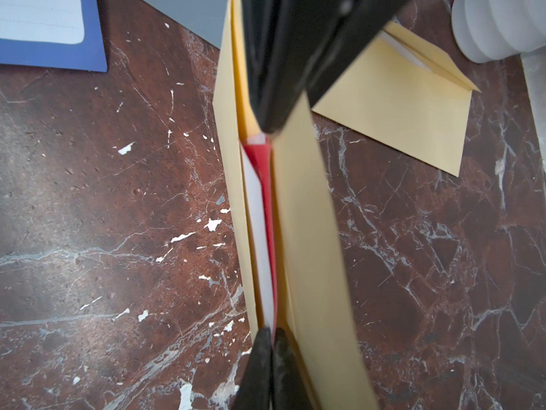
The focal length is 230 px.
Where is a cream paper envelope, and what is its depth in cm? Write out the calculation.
Pixel: (404, 103)
Opposite edges: (384, 143), (430, 43)
Size in the image = √((430 - 384)² + (143 - 43)²) = 110 px
Actual size ≈ 11.9 cm
Distance = focal length × actual size / size in the image = 230 × 11.9 / 110 = 24.9 cm
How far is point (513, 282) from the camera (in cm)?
32.6
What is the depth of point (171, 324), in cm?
18.1
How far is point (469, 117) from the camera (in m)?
0.296
